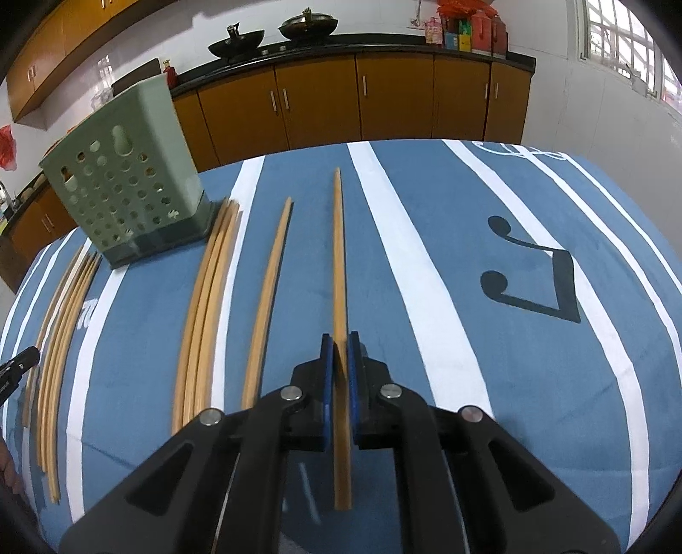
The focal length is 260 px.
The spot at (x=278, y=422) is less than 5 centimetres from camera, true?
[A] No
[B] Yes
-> A
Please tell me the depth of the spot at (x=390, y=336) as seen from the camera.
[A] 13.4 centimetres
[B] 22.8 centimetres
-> A
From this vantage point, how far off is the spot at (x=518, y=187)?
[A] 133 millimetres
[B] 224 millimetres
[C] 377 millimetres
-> B
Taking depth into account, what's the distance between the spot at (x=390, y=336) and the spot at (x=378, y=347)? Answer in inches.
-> 0.4 inches
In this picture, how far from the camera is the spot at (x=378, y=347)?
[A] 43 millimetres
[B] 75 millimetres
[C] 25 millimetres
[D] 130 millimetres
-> D
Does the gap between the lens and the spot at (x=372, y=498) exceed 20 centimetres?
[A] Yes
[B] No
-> B
